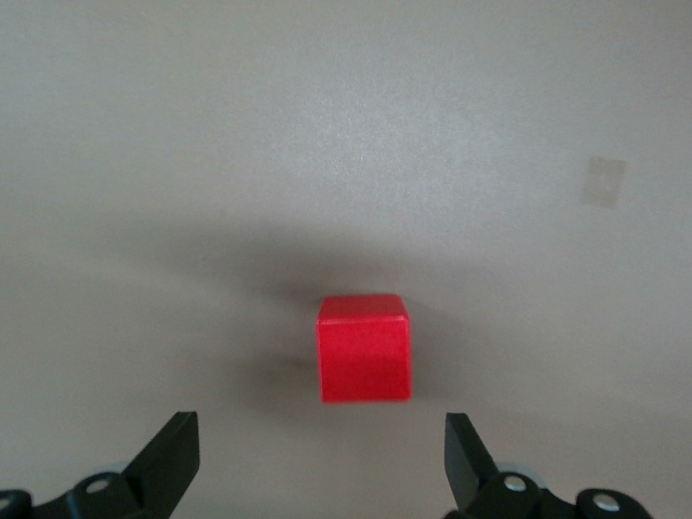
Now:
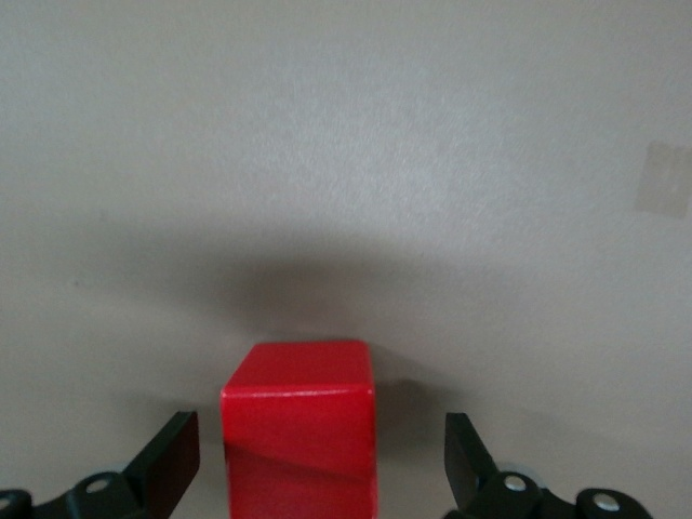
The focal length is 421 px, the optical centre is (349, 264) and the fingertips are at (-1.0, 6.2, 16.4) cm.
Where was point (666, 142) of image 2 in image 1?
[603, 156]
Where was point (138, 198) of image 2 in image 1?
[246, 200]
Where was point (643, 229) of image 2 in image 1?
[588, 216]
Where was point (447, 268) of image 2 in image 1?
[454, 245]
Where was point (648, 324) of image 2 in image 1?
[594, 284]
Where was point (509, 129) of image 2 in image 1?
[494, 149]
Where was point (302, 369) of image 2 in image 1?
[361, 309]
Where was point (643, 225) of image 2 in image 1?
[587, 213]
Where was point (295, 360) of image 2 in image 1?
[356, 306]
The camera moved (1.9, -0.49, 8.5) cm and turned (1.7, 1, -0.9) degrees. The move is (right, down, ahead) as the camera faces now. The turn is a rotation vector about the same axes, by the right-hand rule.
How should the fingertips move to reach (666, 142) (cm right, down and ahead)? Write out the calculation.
In image 1: (603, 156)
Lens distortion: small
With the camera's turn undone = (603, 156) rotated by (-1.7, -1, 0.9) degrees = (593, 174)
Shift in x = 593 - 666 = -73 px
Pixels from centre = 593 - 349 = 244 px
Depth = (focal length * move right - pixels from centre * move ahead) / shift = (421 * 1.9 - 244 * 8.5) / (-73) = (799.9 - 2074) / (-73) = -1274.1 / (-73) = 17.5 cm
Right of the camera ≈ 13.4 cm
Down from the camera ≈ -5.1 cm
Offset = (right, down, depth) - fingertips = (13.4, -5.1, 17.5) - (-1.0, 6.2, 16.4) = (14.4, -11.3, 1.1) cm
If I closed now, would that point be between the fingertips? no
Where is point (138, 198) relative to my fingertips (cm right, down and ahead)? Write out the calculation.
In image 1: (246, 200)
Lens distortion: small
With the camera's turn undone = (246, 200) rotated by (-1.7, -1, 0.9) degrees = (240, 211)
Shift in x = 240 - 138 = 102 px
Pixels from centre = 240 - 349 = -109 px
Depth = (focal length * move right - pixels from centre * move ahead) / shift = (421 * 1.9 - (-109) * 8.5) / 102 = (799.9 - (-926.5)) / 102 = 1726.4 / 102 = 16.9 cm
Right of the camera = (x - centre x) * depth / focal length = (138 - 349) * 16.9 / 421 = -8.5 cm
Down from the camera = (y - centre y) * depth / focal length = (198 - 264) * 16.9 / 421 = -2.6 cm
Offset = (right, down, depth) - fingertips = (-8.5, -2.6, 16.9) - (-1.0, 6.2, 16.4) = (-7.5, -8.8, 0.5) cm
If I closed now, would that point be between the fingertips? no
